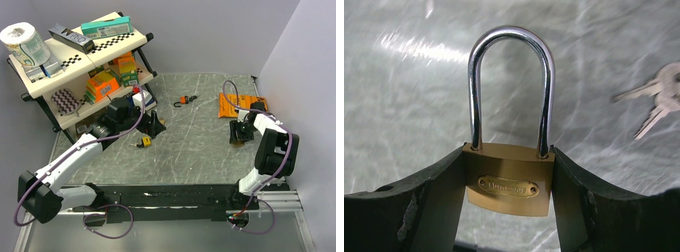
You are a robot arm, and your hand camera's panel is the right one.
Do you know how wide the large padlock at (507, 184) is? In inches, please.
1.8 in
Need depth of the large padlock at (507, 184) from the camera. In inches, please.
4.7 in
